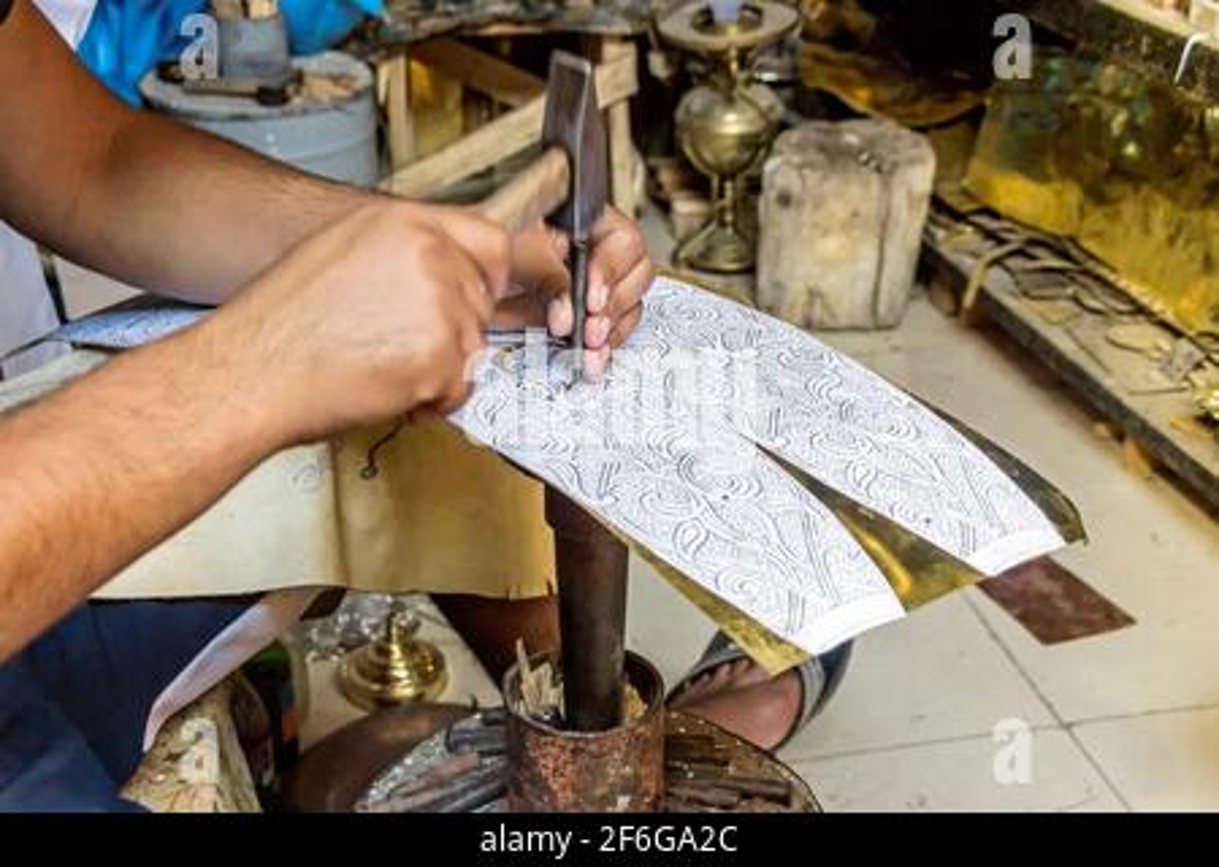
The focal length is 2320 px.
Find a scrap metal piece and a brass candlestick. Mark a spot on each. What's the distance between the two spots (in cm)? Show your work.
Scrap metal piece: pixel (1055, 602), depth ~ 211.6 cm
Brass candlestick: pixel (394, 665), depth ~ 196.7 cm
Gap in the image plane ~ 59.2 cm
Depth gap = 211.6 - 196.7 = 14.9 cm
Total distance = sqrt(gap in the image plane**2 + depth gap**2) = sqrt(59.2**2 + 14.9**2) = 61.0 cm
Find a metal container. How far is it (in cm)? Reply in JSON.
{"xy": [293, 123], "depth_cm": 252.9}
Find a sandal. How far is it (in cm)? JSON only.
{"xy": [808, 678], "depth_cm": 187.2}
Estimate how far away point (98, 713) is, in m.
1.420
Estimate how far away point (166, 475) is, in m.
1.251
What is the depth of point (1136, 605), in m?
2.110
